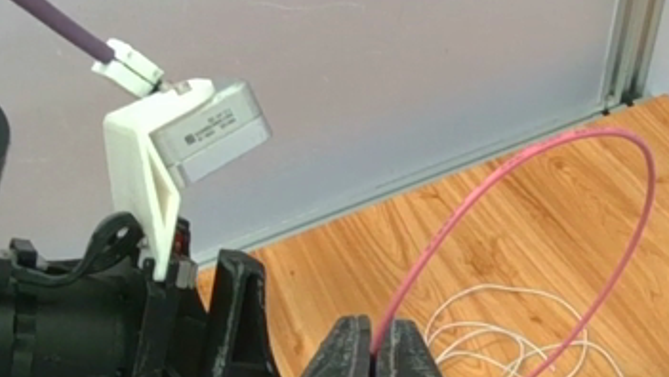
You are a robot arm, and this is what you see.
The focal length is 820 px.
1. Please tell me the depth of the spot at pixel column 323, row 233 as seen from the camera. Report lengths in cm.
73.3
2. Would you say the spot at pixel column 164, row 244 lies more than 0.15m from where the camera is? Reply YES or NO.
YES
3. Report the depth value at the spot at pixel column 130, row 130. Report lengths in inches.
11.5
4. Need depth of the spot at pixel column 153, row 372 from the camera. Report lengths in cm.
28.0
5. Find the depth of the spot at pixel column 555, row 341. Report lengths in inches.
24.7
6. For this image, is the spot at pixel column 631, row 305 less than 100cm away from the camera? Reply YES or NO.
YES
